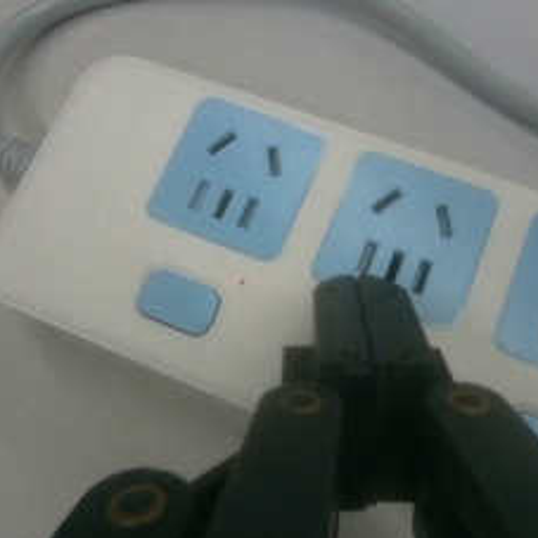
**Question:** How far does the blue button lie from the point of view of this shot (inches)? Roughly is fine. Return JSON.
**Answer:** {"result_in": 5}

